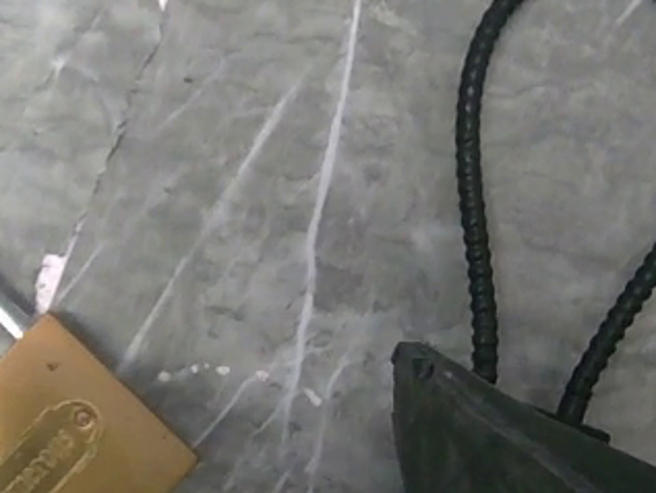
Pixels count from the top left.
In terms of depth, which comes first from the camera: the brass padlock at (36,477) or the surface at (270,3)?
brass padlock at (36,477)
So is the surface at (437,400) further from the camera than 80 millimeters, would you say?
Yes
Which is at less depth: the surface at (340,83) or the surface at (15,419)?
surface at (15,419)
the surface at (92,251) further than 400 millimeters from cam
No
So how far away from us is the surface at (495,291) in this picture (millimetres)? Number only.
213
